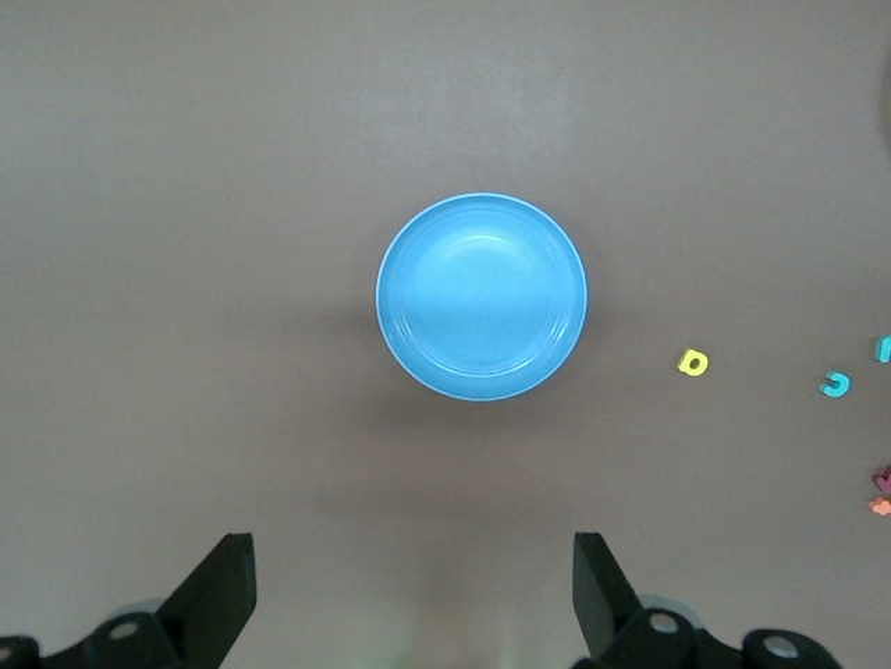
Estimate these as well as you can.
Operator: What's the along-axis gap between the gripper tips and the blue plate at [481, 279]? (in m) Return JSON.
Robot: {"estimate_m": 0.36}
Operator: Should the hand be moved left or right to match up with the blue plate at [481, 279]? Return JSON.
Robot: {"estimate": "right"}
